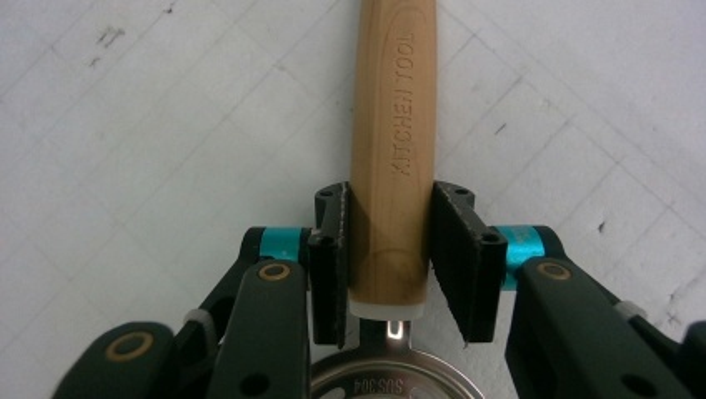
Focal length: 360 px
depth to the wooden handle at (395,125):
8.8 cm
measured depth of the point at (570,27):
10.7 cm
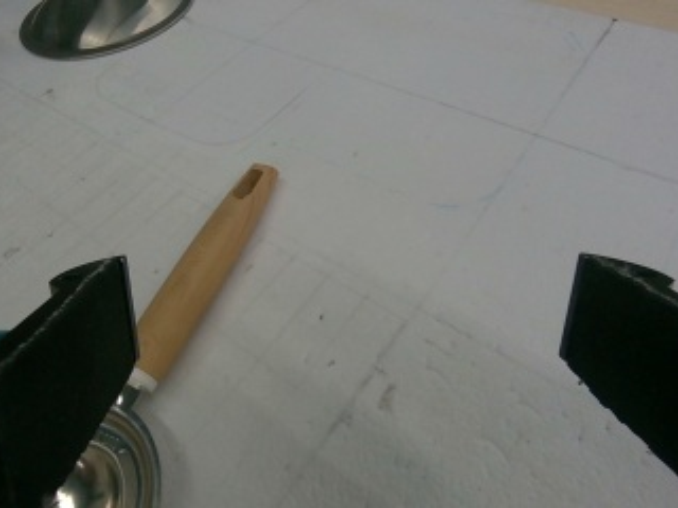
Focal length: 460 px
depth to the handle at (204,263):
18.8 cm
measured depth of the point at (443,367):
17.0 cm
